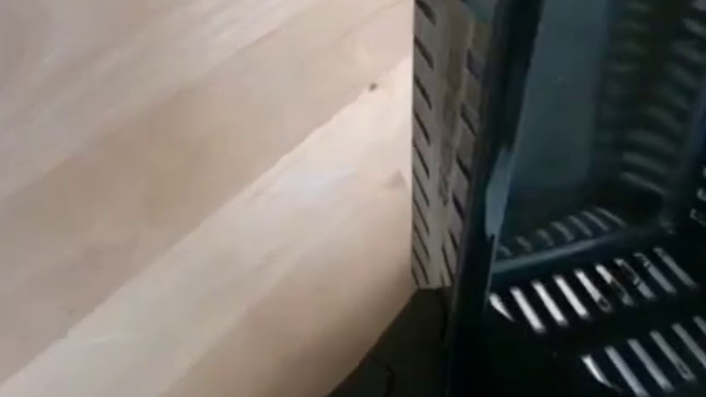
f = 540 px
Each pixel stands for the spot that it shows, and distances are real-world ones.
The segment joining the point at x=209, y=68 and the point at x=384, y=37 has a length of 93 mm.
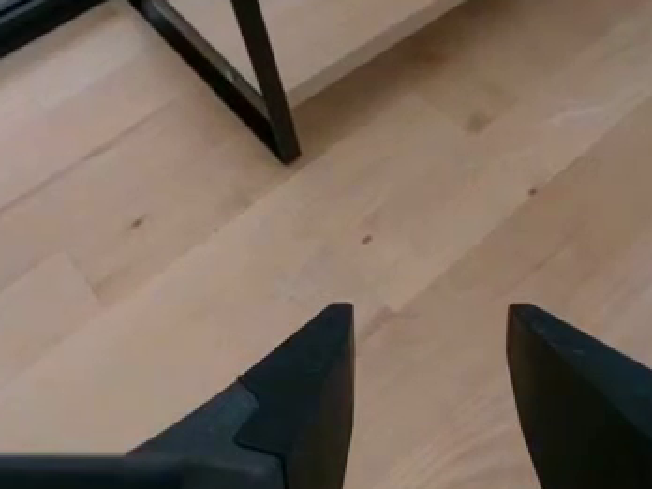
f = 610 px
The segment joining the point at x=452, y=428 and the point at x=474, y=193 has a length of 119 mm.
